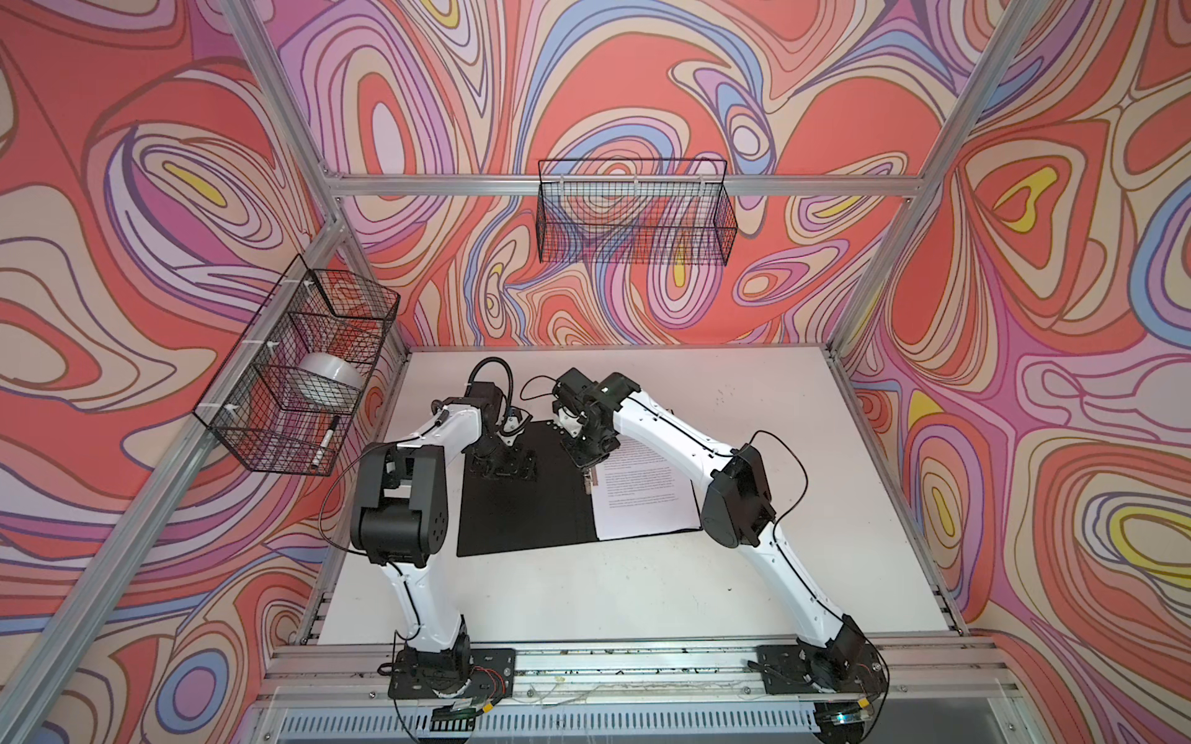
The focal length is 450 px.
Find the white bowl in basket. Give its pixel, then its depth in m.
(346, 382), 0.721 m
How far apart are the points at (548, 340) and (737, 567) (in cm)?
74.1
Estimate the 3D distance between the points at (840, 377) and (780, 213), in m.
0.50
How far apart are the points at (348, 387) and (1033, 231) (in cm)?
110.1
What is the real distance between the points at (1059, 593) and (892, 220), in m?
0.76
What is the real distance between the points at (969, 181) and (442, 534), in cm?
107.7
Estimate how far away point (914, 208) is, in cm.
95.2
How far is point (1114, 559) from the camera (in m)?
0.59
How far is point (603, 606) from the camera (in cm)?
82.6
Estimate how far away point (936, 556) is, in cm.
92.0
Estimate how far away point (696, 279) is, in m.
1.13
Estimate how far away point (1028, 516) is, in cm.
70.9
